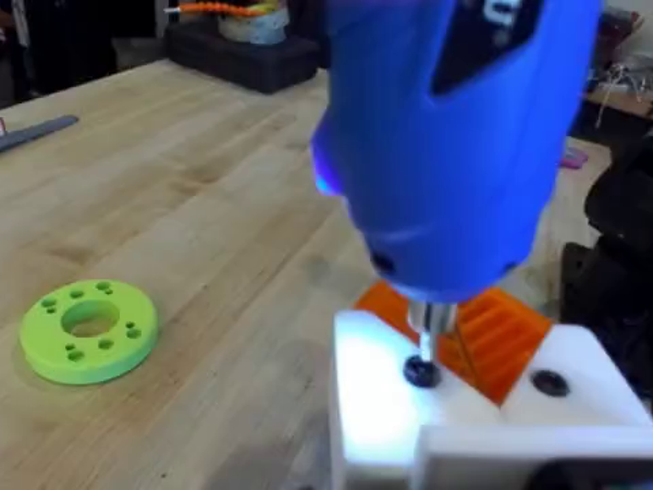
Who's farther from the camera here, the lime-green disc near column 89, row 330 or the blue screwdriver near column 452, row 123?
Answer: the lime-green disc
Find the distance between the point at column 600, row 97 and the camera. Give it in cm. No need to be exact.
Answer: ~163 cm
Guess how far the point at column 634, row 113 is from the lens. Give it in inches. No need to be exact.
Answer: ~61 in
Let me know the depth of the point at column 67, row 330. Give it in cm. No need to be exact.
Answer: ~35 cm
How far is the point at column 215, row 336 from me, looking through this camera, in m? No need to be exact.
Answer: ~0.37 m
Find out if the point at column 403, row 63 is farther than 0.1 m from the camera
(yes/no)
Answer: no
